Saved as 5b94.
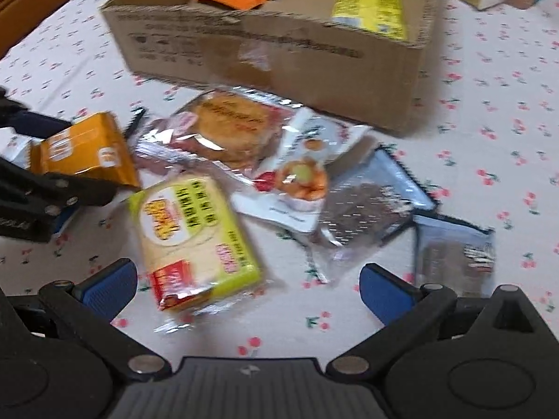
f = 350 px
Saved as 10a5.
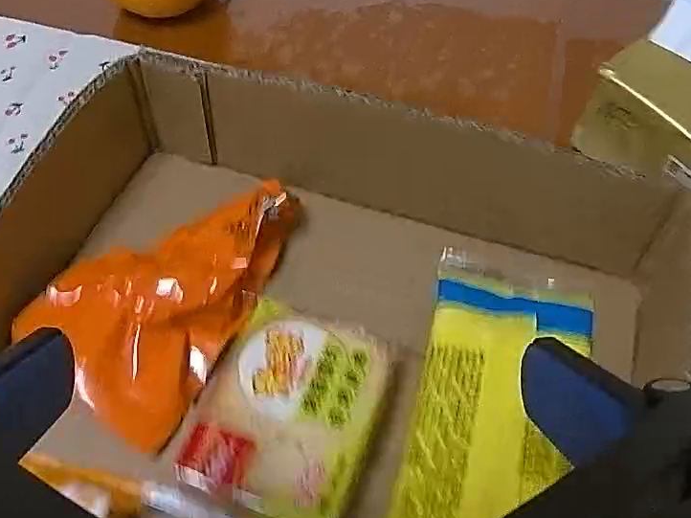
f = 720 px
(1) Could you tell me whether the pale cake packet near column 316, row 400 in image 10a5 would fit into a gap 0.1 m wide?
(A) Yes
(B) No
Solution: (A)
